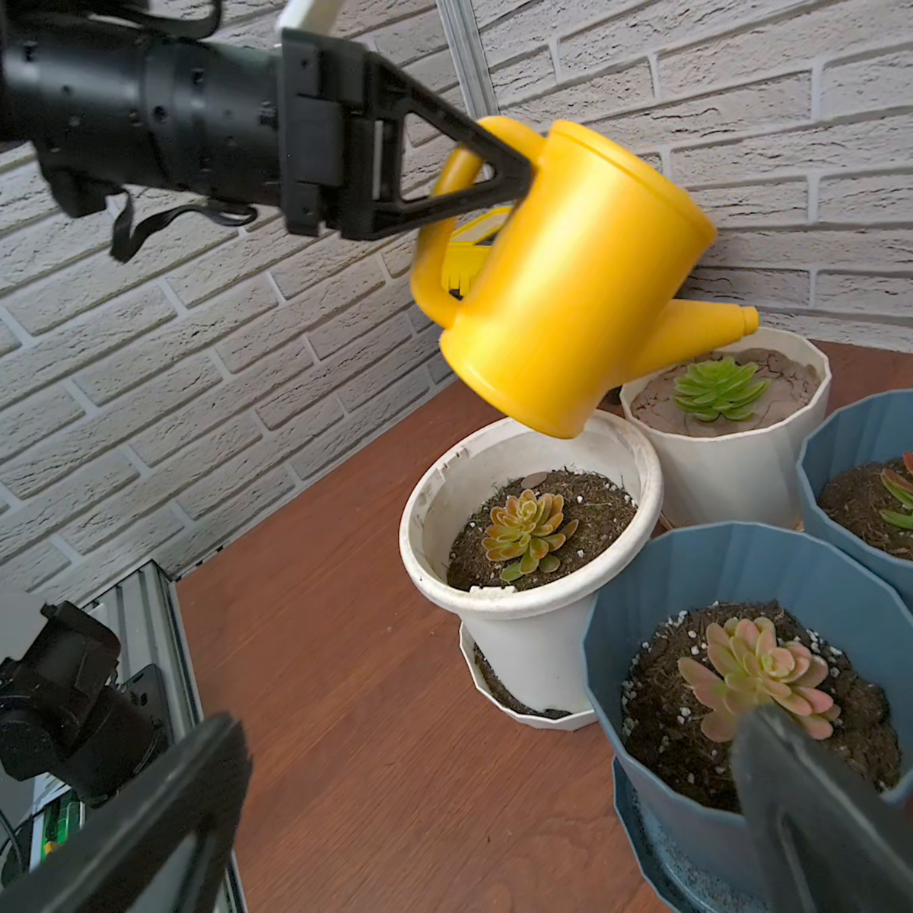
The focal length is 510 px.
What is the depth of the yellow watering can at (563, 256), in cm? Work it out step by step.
Actual span ~ 12.3 cm
Opposite edges: (443, 328), (680, 188)
Span in the image = sqrt((680 - 443)**2 + (328 - 188)**2) = 275 px
Distance from the camera = focal length * actual span / span in the image = 510 * 12.3 / 275 = 22.8 cm
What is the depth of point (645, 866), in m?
0.268
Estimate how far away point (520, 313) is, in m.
0.237
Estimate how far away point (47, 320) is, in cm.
58.4
